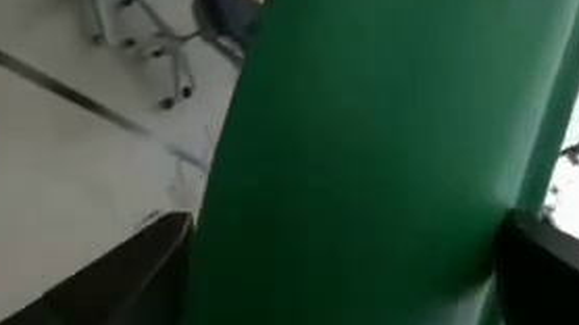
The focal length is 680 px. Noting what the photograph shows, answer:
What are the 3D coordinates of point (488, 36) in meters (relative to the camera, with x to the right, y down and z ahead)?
(0.026, -0.017, 0.088)

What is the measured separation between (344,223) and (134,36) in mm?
3683

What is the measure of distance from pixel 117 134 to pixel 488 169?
3.066 meters

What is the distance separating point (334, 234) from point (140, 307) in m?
0.027

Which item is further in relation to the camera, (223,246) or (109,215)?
(109,215)

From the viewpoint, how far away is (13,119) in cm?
235.0

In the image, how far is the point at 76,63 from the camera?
2.914 meters

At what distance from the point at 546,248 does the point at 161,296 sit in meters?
0.050

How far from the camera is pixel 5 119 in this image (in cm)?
229.9

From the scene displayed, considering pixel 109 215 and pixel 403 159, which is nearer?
pixel 403 159

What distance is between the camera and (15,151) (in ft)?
7.511

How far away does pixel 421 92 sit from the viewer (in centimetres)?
8.6

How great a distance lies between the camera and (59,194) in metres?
2.428

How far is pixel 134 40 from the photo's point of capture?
141.49 inches

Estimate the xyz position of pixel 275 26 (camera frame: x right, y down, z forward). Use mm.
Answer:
(-2, -18, 87)

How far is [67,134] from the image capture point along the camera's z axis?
2.647 meters

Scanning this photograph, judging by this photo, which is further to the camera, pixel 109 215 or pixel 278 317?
pixel 109 215

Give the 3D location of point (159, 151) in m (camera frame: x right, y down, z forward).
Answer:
(-0.659, -0.060, 3.384)

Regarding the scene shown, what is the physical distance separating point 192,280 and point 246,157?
0.064 feet

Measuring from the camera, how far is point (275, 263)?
0.090 m
